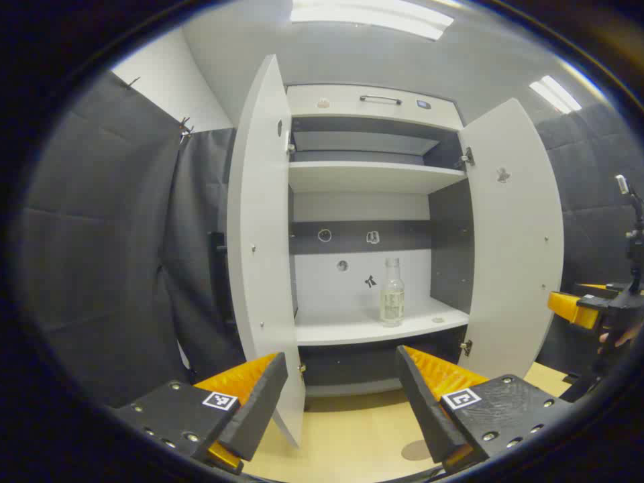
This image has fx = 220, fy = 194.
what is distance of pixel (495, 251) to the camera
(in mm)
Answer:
Approximately 391 millimetres.
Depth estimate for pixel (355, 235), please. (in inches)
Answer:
Around 29.9 inches.
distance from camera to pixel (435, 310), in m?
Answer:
About 0.583 metres.
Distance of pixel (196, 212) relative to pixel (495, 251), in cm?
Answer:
Roughly 113.0 centimetres in a straight line.
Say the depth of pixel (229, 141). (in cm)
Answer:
Depth: 97.7 centimetres.
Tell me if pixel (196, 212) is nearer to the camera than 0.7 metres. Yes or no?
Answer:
no
